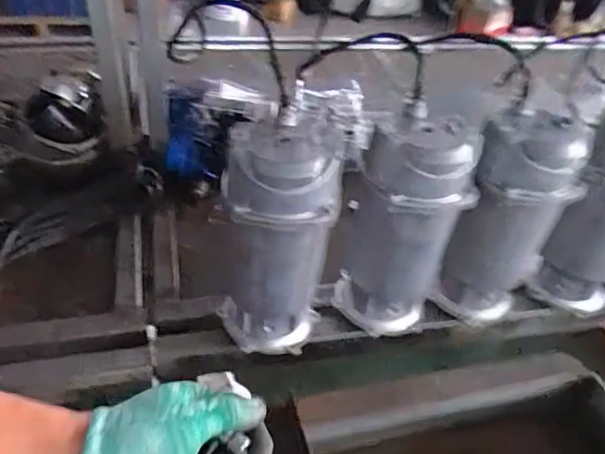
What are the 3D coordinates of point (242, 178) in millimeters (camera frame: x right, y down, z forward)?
(-61, -50, 530)

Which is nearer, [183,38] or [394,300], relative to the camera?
[394,300]

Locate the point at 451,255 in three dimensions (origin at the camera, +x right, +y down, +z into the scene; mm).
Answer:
(198, 38, 703)

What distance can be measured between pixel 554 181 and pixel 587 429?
0.328 m

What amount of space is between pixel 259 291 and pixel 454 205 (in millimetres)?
253

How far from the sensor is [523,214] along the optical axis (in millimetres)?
662

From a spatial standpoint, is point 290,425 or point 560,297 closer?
point 290,425

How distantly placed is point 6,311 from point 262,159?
0.470 meters

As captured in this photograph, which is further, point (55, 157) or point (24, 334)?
point (55, 157)

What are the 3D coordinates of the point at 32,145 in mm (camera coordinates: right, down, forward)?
(-463, -141, 874)

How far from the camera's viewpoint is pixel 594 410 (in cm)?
68.9

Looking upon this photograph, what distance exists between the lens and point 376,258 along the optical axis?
67.4cm

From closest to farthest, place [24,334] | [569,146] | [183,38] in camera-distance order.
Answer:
[569,146] < [24,334] < [183,38]

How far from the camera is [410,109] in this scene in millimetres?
649

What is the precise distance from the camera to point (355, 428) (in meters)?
0.669

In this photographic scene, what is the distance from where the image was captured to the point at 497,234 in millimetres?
685

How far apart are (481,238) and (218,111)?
1.802 feet

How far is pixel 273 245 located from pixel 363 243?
14.5 centimetres

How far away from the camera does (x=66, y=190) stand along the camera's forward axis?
0.902m

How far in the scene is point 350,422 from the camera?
0.668m

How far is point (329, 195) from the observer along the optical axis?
57.0 cm

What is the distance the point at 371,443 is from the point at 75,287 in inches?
19.10

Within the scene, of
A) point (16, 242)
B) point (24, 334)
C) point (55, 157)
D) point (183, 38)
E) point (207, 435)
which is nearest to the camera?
point (207, 435)
